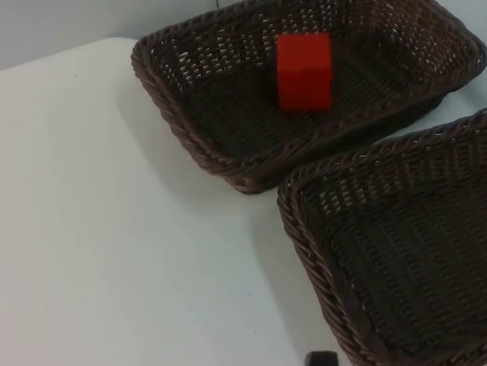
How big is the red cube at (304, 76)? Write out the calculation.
Real size ≈ 6.9 cm
Edges: (304, 34), (304, 110)
Size in pixels = 110 − 34 = 76 px
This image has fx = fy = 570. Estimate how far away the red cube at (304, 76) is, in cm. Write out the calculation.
Distance from the camera = focal length × real size ÷ size in pixels = 570 × 6.9 ÷ 76 = 51.8 cm
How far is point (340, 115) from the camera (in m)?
0.550
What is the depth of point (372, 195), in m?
0.487
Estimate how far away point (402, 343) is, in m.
0.424
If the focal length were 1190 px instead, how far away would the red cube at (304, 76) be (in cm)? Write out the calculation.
Distance from the camera = focal length × real size ÷ size in pixels = 1190 × 6.9 ÷ 76 = 108.0 cm
